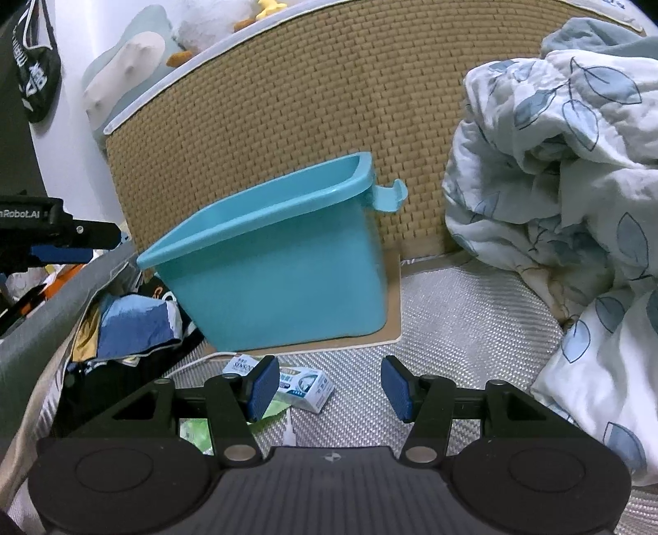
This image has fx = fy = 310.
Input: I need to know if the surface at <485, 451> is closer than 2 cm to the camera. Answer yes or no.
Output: No
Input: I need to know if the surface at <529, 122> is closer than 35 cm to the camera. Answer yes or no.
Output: Yes
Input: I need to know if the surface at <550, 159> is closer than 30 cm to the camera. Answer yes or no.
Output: Yes
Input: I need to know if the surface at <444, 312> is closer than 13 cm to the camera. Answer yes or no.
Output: No
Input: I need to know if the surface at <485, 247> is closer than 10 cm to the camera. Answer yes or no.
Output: No
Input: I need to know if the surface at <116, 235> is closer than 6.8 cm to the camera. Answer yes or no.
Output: No
